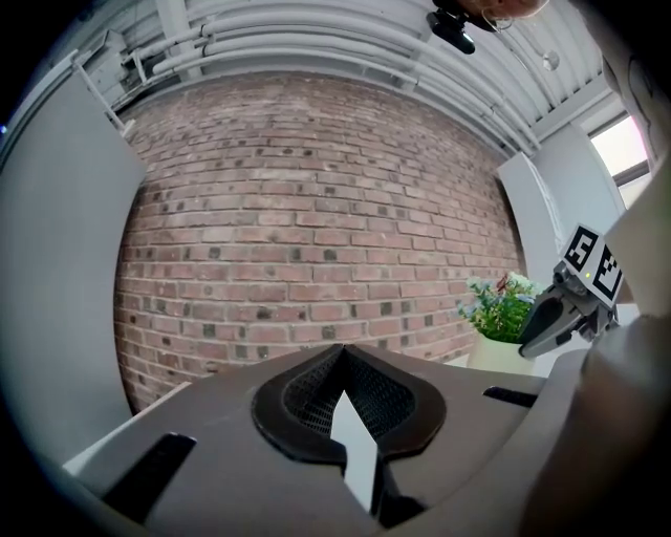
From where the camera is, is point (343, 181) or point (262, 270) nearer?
point (262, 270)

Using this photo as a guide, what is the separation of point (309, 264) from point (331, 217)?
0.561 feet

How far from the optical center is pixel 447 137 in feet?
2.55

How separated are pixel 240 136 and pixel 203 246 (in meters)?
0.48

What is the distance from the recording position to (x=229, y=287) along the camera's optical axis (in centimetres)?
40.5

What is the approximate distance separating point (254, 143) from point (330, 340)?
774 millimetres

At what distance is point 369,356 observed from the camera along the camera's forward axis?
8.3 cm

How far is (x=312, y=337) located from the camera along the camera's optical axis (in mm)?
434

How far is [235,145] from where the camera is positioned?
0.47 m

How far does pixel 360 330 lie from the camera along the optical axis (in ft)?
1.52

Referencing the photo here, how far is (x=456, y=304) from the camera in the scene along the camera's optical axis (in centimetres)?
55.8

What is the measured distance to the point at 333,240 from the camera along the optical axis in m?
0.49

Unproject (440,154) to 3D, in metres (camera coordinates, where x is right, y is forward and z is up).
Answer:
(0.588, 0.707, 0.657)

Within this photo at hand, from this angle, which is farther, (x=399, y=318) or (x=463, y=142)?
(x=463, y=142)

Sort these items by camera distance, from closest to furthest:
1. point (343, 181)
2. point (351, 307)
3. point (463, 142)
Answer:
1. point (351, 307)
2. point (343, 181)
3. point (463, 142)

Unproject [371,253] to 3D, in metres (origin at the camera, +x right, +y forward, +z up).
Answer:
(0.107, 0.512, 0.049)

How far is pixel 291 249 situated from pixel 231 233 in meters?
0.20
